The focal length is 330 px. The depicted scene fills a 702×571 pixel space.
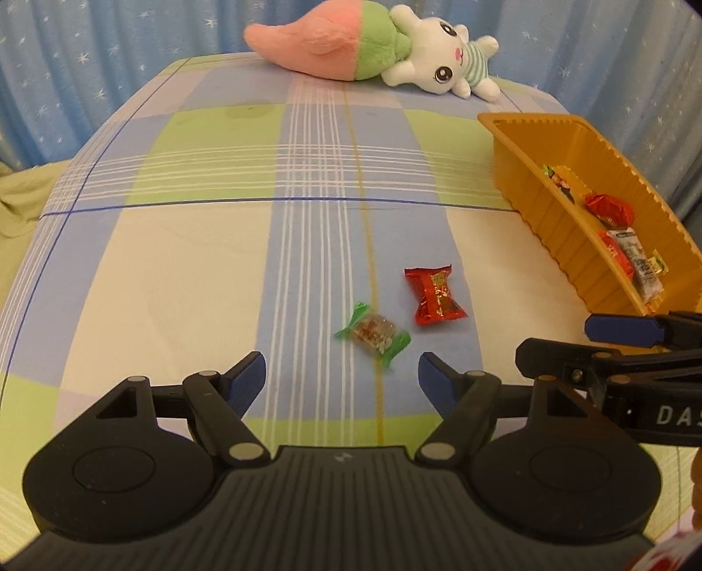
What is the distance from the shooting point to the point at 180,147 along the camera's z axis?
0.994ft

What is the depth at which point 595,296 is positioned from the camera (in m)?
0.21

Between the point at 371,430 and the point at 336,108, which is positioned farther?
the point at 336,108

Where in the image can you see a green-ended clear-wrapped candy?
(373, 334)

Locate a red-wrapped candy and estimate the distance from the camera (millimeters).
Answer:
[435,295], 205 millimeters

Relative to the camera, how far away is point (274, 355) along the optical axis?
0.19m

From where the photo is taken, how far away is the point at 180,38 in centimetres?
48.4

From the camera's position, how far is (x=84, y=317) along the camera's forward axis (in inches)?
7.51

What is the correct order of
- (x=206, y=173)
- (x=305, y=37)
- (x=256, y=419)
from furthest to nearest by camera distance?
1. (x=305, y=37)
2. (x=206, y=173)
3. (x=256, y=419)

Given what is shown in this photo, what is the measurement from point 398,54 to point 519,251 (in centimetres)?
30.5

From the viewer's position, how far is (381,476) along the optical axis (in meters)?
0.05

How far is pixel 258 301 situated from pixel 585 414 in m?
0.19

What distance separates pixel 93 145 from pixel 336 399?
0.42m

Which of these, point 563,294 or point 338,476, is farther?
point 563,294

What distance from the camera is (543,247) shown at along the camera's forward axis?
0.851ft

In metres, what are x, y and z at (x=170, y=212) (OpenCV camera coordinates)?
(-0.148, -0.057, 0.252)

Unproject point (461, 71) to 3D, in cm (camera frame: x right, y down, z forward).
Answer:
(17.1, -29.7, 38.2)

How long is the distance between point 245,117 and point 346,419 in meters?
0.34

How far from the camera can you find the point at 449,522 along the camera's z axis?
0.133 ft

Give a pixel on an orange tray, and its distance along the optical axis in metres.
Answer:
(548, 219), 0.233 metres
